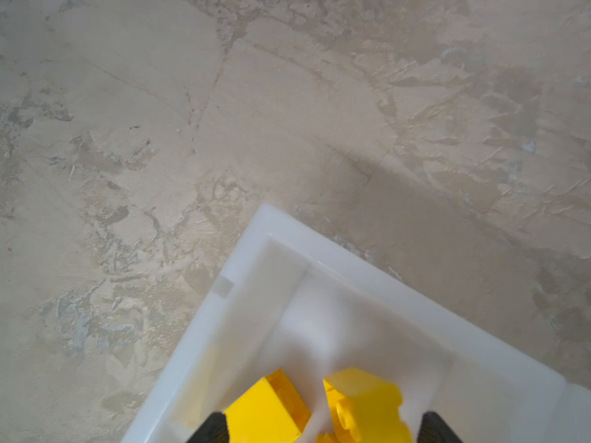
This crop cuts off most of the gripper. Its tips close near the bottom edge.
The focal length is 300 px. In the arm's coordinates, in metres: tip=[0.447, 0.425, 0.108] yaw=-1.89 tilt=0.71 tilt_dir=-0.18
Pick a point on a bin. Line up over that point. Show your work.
Bin: pixel (271, 221)
Going straight down, the gripper lands at: (341, 394)
Offset right in the image ~ -0.022 m
Offset up in the image ~ 0.070 m
Image right, in the arm's axes = (cos(yaw), sin(yaw)) = (cos(-1.89), sin(-1.89)) = (-0.314, -0.949)
Image up, in the arm's axes = (-sin(yaw), cos(yaw)) = (0.949, -0.314)
Move = offset right * image right + offset up * image up = -0.022 * (-0.314, -0.949) + 0.070 * (0.949, -0.314) = (0.073, -0.001) m
New position = tip + move = (0.447, 0.425) + (0.073, -0.001) = (0.520, 0.424) m
Length of the move = sqrt(0.073**2 + (-0.001)**2) = 0.073 m
Lined up already (within 0.02 m)? 0.073 >= 0.02, so no
